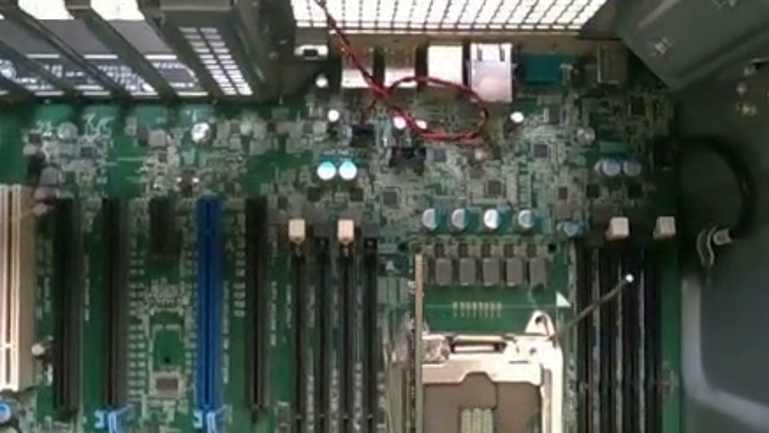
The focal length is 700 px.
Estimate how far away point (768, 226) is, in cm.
25.0
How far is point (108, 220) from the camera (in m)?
0.298
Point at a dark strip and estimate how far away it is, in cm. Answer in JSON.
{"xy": [62, 219], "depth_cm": 29.8}
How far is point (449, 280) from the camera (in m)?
0.303
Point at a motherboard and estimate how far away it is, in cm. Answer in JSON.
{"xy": [231, 319], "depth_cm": 30.5}
